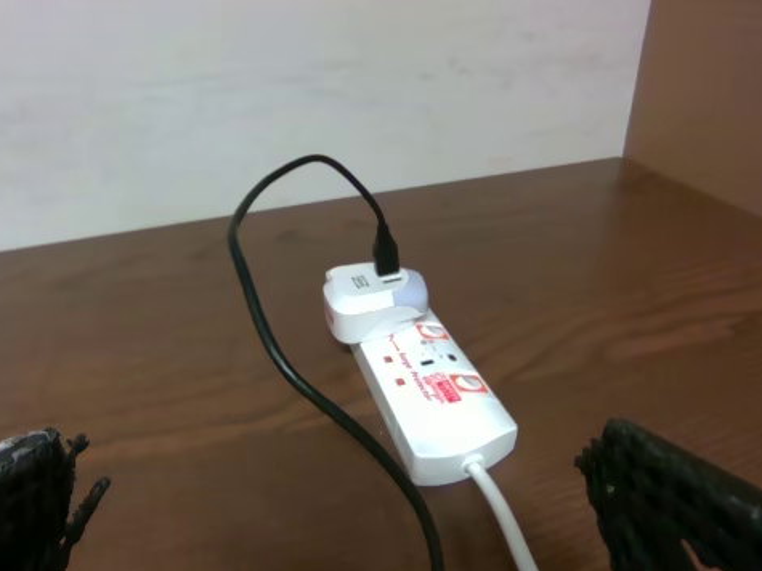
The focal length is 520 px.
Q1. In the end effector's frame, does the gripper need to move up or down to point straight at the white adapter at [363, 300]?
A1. down

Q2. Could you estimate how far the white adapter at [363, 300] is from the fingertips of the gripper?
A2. roughly 9.8 inches

